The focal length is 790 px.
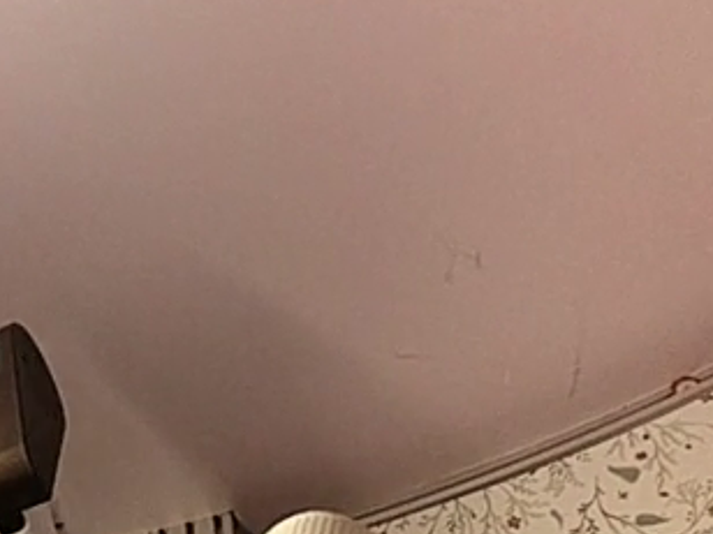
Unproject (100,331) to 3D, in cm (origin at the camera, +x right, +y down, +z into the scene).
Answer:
(-21.6, 5.8, 64.8)

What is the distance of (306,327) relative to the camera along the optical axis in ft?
2.262

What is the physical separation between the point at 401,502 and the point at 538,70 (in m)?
0.434

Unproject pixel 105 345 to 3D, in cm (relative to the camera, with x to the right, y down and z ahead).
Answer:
(-21.5, 7.0, 65.5)

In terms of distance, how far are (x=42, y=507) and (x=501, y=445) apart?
0.583 m

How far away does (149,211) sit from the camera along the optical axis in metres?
0.604

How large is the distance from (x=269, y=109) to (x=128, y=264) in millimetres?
172

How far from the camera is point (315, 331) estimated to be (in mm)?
695

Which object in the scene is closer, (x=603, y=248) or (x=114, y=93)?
(x=114, y=93)

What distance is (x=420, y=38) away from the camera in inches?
22.97

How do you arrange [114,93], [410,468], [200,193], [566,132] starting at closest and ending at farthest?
[114,93] < [200,193] < [566,132] < [410,468]

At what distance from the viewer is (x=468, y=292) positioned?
0.710 meters

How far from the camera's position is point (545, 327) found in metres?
0.751

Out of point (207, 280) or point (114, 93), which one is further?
point (207, 280)

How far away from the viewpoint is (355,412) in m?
0.751

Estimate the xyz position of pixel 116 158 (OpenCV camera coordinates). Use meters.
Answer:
(-0.182, -0.082, 0.576)

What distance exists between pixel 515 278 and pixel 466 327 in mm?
63

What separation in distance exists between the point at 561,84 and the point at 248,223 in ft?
0.926

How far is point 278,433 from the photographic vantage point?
2.441 feet

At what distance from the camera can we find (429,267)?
0.687 m

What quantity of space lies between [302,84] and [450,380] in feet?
1.081

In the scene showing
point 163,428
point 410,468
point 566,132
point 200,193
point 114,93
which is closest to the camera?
point 114,93

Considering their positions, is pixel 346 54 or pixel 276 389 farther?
pixel 276 389
